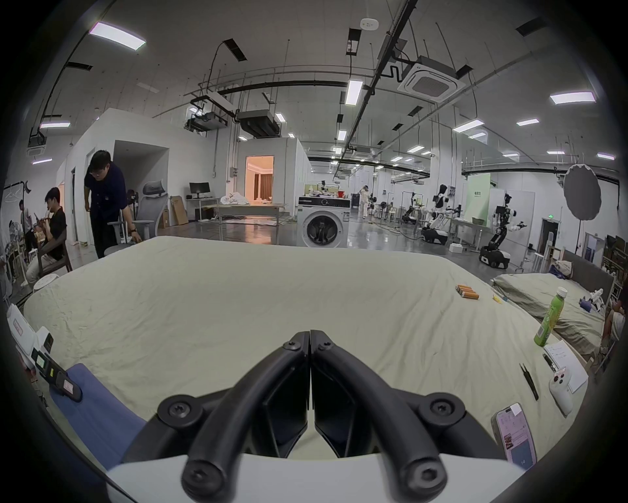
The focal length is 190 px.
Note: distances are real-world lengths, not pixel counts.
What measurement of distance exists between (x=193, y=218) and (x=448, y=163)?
9087mm

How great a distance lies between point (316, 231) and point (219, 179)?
5452mm

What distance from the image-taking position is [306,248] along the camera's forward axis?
39.34 inches

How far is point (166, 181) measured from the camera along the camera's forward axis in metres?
3.936

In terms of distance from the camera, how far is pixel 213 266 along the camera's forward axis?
67.0 cm

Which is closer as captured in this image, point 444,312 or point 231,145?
point 444,312

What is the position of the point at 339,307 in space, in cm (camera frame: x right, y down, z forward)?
(6.5, 14.7, 47.2)

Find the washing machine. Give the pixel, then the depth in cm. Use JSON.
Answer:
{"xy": [322, 221], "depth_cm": 214.0}

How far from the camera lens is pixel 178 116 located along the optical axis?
3974 millimetres

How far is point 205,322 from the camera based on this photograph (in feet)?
1.201

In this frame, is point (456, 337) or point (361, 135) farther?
point (361, 135)

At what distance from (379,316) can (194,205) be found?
649.6 cm

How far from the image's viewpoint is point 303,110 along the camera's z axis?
276.84 inches

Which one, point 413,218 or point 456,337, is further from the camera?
point 413,218

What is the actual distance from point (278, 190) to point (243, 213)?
16.231 feet

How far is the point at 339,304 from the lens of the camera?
0.492 metres

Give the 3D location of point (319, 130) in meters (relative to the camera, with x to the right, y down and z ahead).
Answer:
(0.241, -5.775, 7.656)

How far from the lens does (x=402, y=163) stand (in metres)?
7.137
